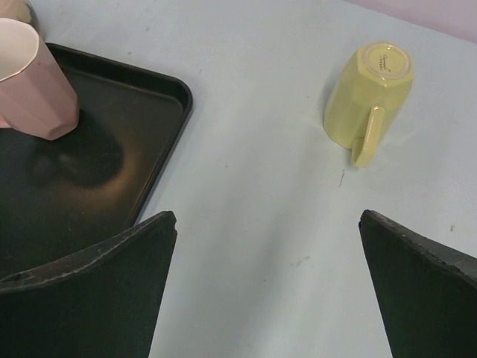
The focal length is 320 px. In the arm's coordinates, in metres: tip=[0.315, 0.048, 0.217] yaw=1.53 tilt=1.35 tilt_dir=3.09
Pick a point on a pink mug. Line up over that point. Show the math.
Pink mug: at (25, 91)
Going straight down, the gripper lands at: (255, 285)
Offset right in the image: about -0.225 m
Offset up in the image: about 0.160 m
Image right, in the arm's axes = (cos(yaw), sin(yaw)) = (cos(1.53), sin(1.53)) = (0.041, 0.999)
Image up, in the arm's axes = (-sin(yaw), cos(yaw)) = (-0.999, 0.041)
Move = offset right * image right + offset up * image up = -0.225 * (0.041, 0.999) + 0.160 * (-0.999, 0.041) = (-0.169, -0.218) m
Target = tip + move = (0.315, 0.048) + (-0.169, -0.218) = (0.146, -0.170) m
Length of the move = sqrt((-0.169)^2 + (-0.218)^2) = 0.276 m
Lined up before the move (within 0.02 m)? 0.276 >= 0.02, so no
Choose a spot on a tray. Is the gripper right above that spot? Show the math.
Tray: at (48, 197)
Going straight down, the gripper lands at: (255, 285)
Offset right in the image: about -0.232 m
Offset up in the image: about 0.090 m
Image right, in the arm's axes = (cos(yaw), sin(yaw)) = (cos(1.53), sin(1.53)) = (0.041, 0.999)
Image up, in the arm's axes = (-sin(yaw), cos(yaw)) = (-0.999, 0.041)
Move = offset right * image right + offset up * image up = -0.232 * (0.041, 0.999) + 0.090 * (-0.999, 0.041) = (-0.099, -0.228) m
Target = tip + move = (0.315, 0.048) + (-0.099, -0.228) = (0.216, -0.180) m
Length of the move = sqrt((-0.099)^2 + (-0.228)^2) = 0.249 m
Lined up (within 0.02 m)? 0.249 >= 0.02, so no
